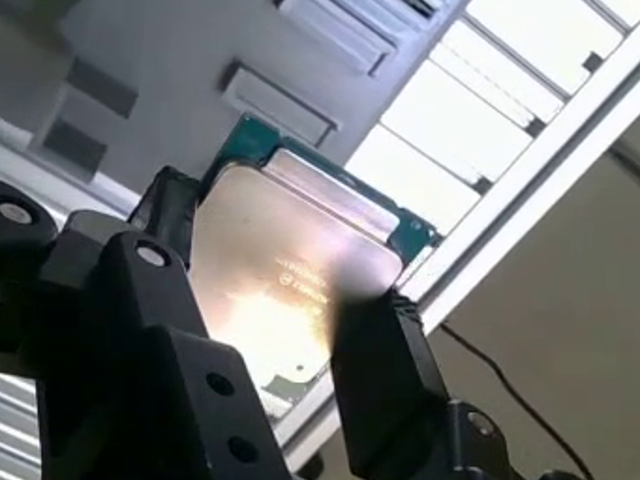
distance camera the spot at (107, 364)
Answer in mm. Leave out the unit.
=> 93
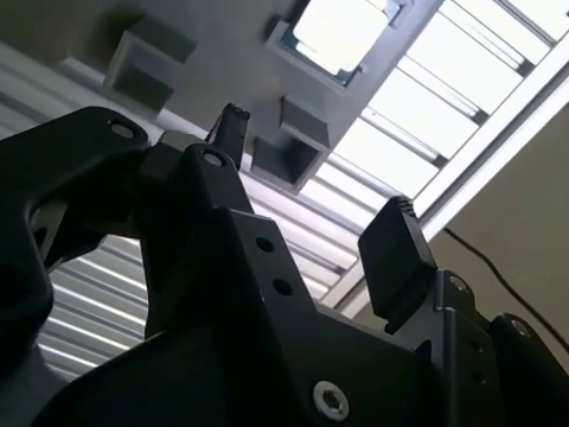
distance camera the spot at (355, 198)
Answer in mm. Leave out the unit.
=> 341
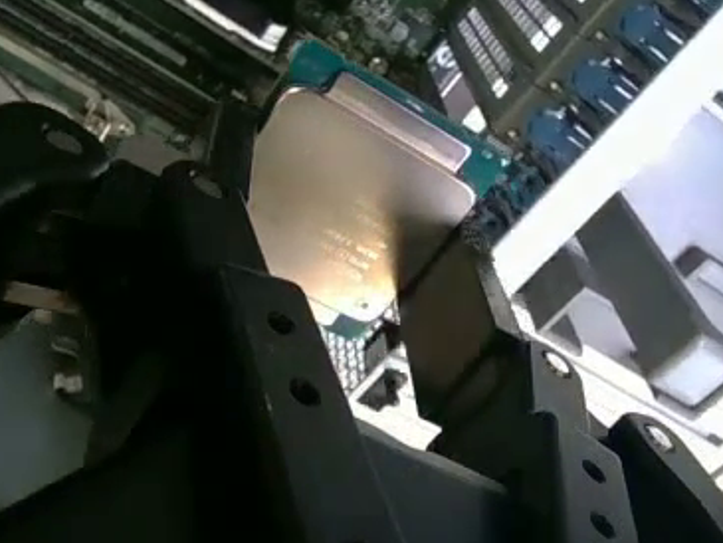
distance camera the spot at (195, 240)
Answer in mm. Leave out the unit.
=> 101
